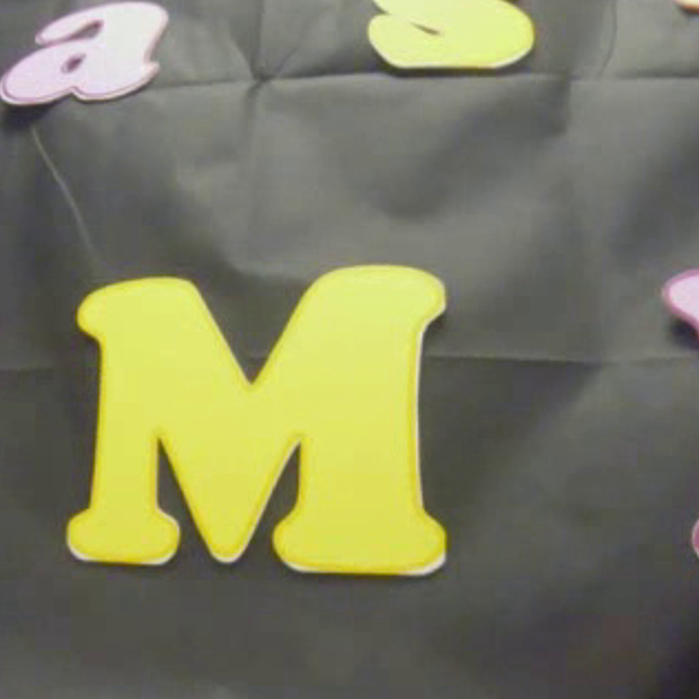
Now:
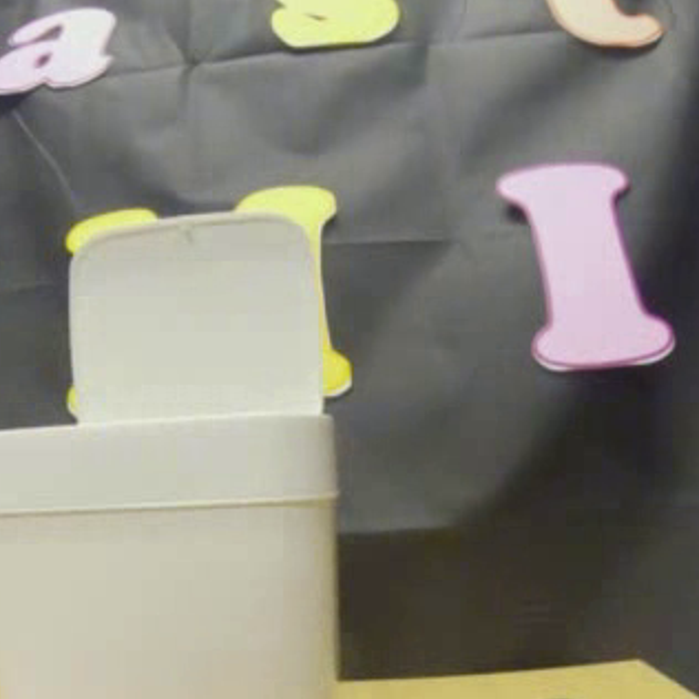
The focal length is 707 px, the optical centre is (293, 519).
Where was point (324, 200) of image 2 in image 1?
[428, 289]
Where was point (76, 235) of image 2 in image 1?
[92, 307]
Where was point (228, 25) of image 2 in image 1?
[311, 33]
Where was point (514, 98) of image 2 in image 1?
[681, 164]
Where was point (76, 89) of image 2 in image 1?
[110, 104]
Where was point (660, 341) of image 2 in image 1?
out of view
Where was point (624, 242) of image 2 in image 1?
out of view
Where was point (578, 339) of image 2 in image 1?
out of view
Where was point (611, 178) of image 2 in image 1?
out of view
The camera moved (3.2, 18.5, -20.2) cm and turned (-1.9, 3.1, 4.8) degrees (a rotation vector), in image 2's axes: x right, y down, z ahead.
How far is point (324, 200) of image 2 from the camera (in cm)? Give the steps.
Same point in image 1: (428, 289)
Lens distortion: too large to triangulate
Depth ≈ 81.2 cm
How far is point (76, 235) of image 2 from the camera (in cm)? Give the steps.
Same point in image 1: (92, 307)
Lens distortion: too large to triangulate
Depth ≈ 86.3 cm
